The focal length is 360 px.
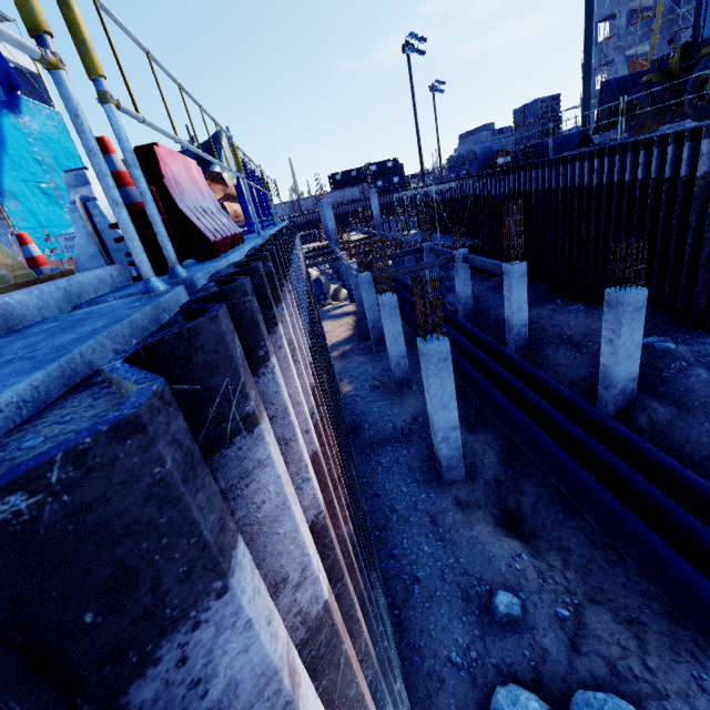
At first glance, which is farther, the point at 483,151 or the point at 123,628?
the point at 483,151

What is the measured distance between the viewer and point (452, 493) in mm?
9594

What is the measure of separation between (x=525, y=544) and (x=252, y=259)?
9.50 m

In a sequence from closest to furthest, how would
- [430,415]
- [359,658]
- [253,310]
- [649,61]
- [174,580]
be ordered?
[174,580] < [253,310] < [359,658] < [430,415] < [649,61]

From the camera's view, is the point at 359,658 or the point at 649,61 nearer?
the point at 359,658

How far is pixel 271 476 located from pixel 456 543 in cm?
862

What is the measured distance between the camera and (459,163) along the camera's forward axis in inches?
1027

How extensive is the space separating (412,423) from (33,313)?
1189cm

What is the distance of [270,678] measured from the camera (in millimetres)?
714

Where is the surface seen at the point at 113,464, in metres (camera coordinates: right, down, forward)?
(-0.31, 0.14, 0.46)

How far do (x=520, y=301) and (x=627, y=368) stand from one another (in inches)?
198

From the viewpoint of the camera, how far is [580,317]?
1466 cm

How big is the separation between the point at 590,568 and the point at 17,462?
1004cm

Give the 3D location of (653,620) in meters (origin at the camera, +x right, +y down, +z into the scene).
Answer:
(5.28, 4.69, 6.27)

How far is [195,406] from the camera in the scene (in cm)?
91

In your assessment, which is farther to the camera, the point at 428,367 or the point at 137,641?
the point at 428,367

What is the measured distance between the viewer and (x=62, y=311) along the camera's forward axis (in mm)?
1709

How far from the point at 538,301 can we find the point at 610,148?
708 centimetres

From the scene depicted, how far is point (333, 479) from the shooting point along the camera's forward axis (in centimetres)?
304

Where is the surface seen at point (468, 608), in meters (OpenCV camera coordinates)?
(2.24, 4.98, 6.98)

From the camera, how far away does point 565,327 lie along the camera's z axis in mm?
14398

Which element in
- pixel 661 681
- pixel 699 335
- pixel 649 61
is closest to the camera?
pixel 661 681

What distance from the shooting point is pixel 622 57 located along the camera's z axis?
3584 centimetres
